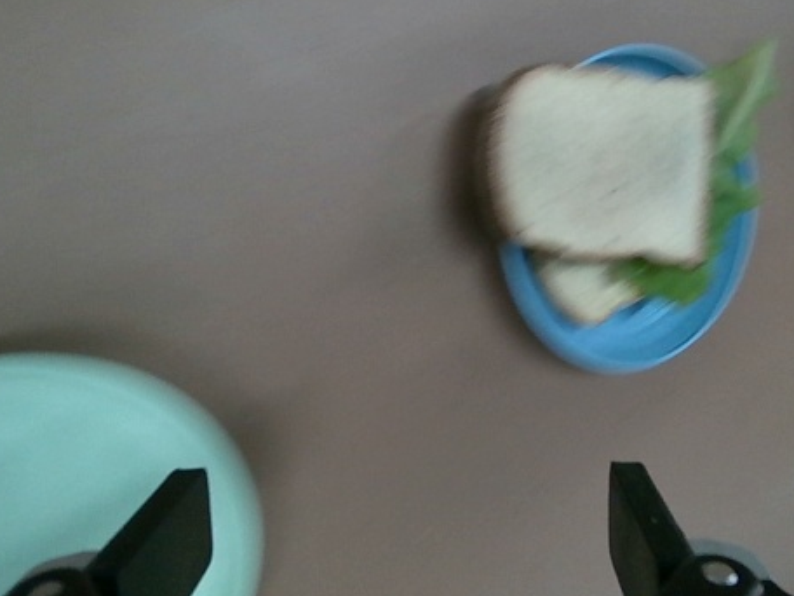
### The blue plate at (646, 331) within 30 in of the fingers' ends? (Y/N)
Y

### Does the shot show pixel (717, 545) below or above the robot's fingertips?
below

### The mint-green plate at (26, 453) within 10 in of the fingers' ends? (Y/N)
Y

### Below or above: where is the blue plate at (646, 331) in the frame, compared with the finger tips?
above

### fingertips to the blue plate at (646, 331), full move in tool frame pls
5.3 in to the right, 1.3 in down, 10.9 in forward

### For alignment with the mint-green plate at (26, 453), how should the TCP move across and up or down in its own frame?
6.8 in to the left, 1.8 in down

